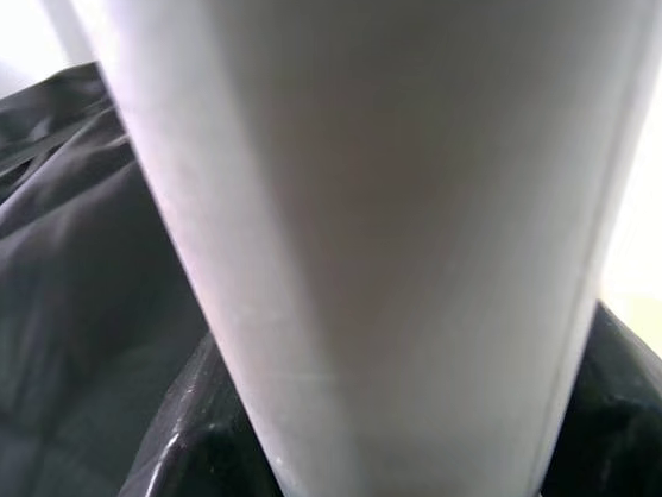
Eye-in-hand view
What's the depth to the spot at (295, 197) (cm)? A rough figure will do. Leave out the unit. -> 5
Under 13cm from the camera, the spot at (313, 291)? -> yep
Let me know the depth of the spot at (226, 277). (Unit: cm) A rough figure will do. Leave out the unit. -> 6
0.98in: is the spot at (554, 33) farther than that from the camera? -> yep
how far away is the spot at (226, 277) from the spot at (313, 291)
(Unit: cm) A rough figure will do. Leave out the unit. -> 1
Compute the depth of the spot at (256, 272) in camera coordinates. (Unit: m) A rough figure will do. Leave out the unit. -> 0.06
